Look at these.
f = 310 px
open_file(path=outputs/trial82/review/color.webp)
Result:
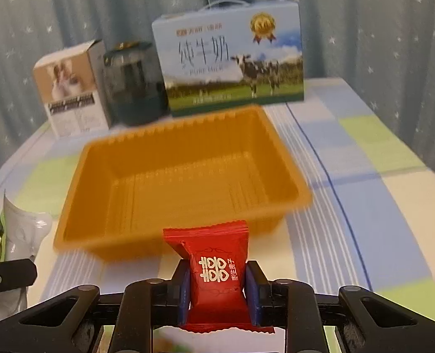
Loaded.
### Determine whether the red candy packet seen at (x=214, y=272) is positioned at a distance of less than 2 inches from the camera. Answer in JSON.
{"value": false}

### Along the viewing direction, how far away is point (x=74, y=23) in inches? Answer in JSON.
{"value_in": 27.3}

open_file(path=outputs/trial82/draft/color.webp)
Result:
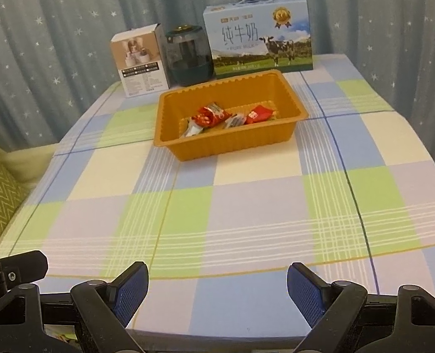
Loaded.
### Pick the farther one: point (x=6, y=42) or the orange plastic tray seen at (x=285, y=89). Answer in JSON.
{"value": "point (x=6, y=42)"}

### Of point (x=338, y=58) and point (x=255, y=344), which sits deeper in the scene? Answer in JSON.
{"value": "point (x=338, y=58)"}

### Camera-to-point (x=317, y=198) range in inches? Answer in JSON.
{"value_in": 17.5}

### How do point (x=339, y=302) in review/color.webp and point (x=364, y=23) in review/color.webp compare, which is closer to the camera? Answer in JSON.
{"value": "point (x=339, y=302) in review/color.webp"}

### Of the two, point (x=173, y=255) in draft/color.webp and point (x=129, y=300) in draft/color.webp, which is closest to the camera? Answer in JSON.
{"value": "point (x=129, y=300) in draft/color.webp"}

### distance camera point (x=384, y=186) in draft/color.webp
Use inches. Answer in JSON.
{"value_in": 17.1}

